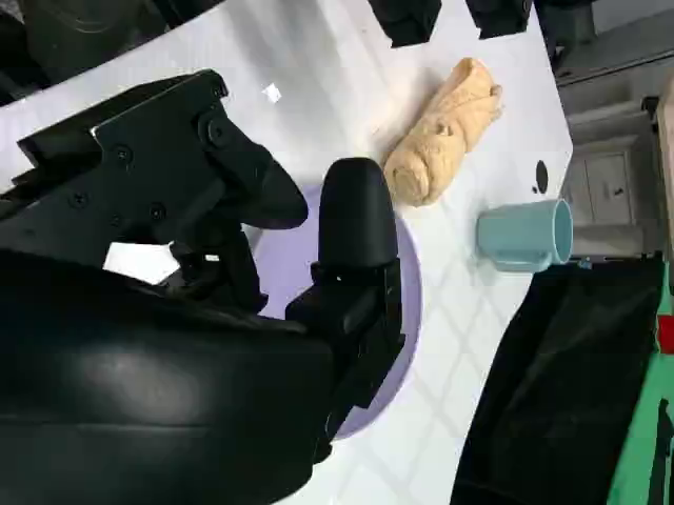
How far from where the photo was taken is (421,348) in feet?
1.48

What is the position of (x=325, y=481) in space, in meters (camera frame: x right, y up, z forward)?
(-0.009, -0.190, 0.334)

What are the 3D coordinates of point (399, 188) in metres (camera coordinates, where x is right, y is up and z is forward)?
(0.061, 0.060, 0.400)

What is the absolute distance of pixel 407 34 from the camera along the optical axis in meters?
0.29

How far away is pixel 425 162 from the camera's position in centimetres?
38.3

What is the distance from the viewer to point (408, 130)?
0.46 m

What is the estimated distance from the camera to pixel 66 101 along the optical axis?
0.728ft

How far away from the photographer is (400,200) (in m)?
0.41

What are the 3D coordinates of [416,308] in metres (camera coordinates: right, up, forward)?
(0.080, -0.059, 0.417)

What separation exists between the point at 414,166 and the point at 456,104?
0.10m

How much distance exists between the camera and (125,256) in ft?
0.79

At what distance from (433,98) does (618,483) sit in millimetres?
666

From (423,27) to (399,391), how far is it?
1.072ft

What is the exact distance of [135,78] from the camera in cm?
24.8

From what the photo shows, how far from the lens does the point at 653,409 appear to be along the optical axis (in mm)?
755

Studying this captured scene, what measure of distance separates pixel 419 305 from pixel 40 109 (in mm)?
341
